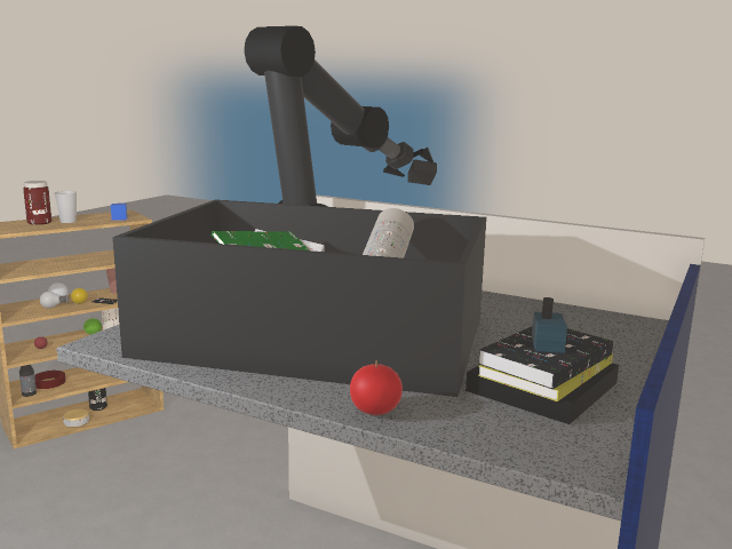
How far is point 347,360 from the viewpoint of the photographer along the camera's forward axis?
46.27 inches

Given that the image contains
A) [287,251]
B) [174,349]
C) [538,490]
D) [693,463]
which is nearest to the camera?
[538,490]

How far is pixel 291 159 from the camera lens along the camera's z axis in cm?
164.3

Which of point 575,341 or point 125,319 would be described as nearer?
point 575,341

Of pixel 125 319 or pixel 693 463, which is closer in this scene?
pixel 125 319

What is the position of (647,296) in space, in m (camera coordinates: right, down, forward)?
(0.611, 0.048, 1.539)

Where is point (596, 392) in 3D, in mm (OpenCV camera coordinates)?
(366, 188, 1130)

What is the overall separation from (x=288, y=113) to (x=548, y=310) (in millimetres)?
776

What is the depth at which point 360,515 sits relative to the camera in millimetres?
2059

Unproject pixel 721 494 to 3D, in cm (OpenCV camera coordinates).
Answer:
(111.8, 69.3, 223.3)

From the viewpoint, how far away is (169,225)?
1.38 metres

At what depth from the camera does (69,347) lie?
4.342ft

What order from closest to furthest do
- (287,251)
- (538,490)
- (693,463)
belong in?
(538,490)
(287,251)
(693,463)

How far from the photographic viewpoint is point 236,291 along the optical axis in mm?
1191

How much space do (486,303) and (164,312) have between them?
2.400 feet

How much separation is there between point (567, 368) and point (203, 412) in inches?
75.68

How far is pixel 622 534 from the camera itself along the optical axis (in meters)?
0.87

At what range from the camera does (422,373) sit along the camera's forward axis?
45.24 inches

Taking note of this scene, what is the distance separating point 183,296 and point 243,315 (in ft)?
0.36

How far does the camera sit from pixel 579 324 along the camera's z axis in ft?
4.91

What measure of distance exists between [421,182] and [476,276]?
840mm

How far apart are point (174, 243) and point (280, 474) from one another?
1316 millimetres

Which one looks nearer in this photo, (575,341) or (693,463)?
(575,341)
